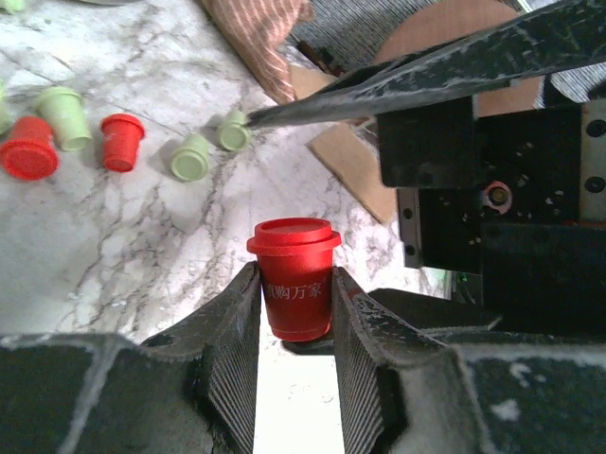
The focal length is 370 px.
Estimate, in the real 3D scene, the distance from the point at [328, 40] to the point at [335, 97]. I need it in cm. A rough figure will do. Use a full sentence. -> Taking depth into account, the point at [328, 40] and the point at [335, 97] are 62 centimeters apart.
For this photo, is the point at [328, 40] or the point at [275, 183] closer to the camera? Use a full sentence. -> When the point at [328, 40] and the point at [275, 183] are compared by distance to the camera, the closer is the point at [275, 183].
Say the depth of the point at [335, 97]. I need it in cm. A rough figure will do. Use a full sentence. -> In camera coordinates, the point at [335, 97] has a depth of 13 centimeters.
